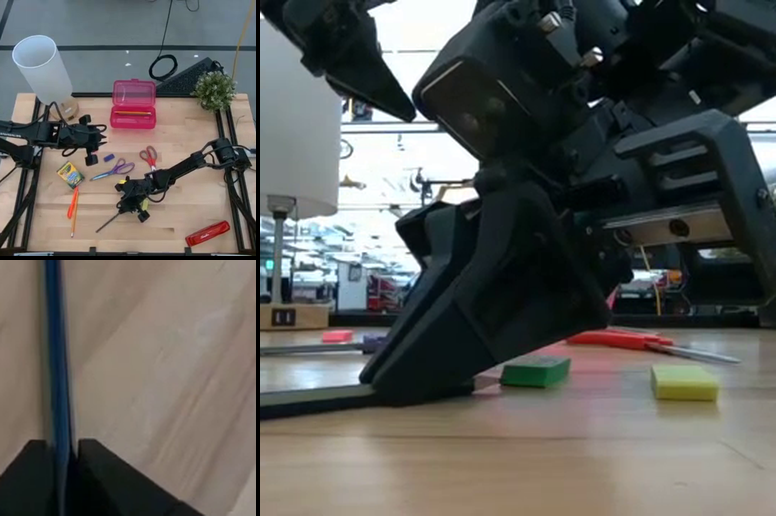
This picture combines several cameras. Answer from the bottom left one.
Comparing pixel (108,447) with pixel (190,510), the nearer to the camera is pixel (190,510).
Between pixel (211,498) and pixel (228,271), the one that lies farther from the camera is pixel (228,271).
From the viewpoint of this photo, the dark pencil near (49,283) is 12.4 cm away.
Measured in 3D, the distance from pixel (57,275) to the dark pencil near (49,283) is 0.3 cm.
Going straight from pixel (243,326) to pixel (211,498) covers 4.6 cm.
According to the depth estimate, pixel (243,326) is 12.9 cm from the camera.
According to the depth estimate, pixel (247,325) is 12.9 cm from the camera.
